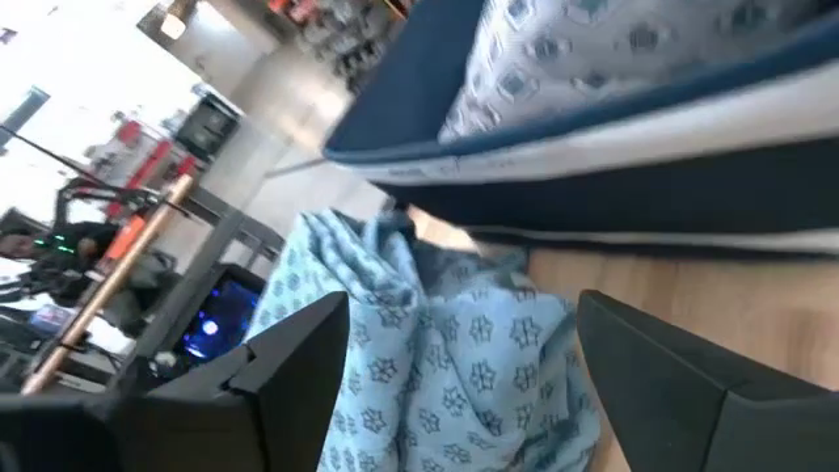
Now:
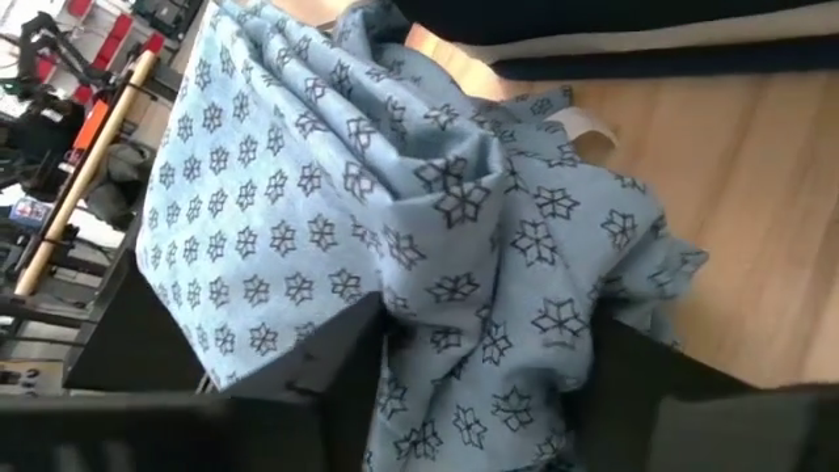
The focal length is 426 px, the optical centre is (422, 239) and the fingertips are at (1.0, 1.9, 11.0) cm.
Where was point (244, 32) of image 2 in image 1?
[314, 234]
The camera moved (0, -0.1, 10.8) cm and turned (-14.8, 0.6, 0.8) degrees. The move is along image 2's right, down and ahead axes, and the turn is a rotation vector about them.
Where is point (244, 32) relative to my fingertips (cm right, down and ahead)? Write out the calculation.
Match in image 1: (314, 234)
Lens distortion: small
Without the rotation = (314, 234) rotated by (14.8, -0.6, -0.8) degrees = (304, 123)
Parallax in y = 123 - 32 = 91 px
Pixels from centre = 123 - 239 = -116 px
Depth = (focal length · move down - pixels from centre · move ahead) / parallax = (426 · (-0.1) - (-116) · 10.8) / 91 = (-42.6 - (-1252.8)) / 91 = 1210.2 / 91 = 13.3 cm
Right of the camera = (x - centre x) · depth / focal length = (244 - 422) · 13.3 / 426 = -5.6 cm
Down from the camera = (y - centre y) · depth / focal length = (32 - 239) · 13.3 / 426 = -6.5 cm
Offset = (right, down, depth) - fingertips = (-5.6, -6.5, 13.3) - (1.0, 1.9, 11.0) = (-6.6, -8.4, 2.3) cm
Is that point where the fingertips would close? no
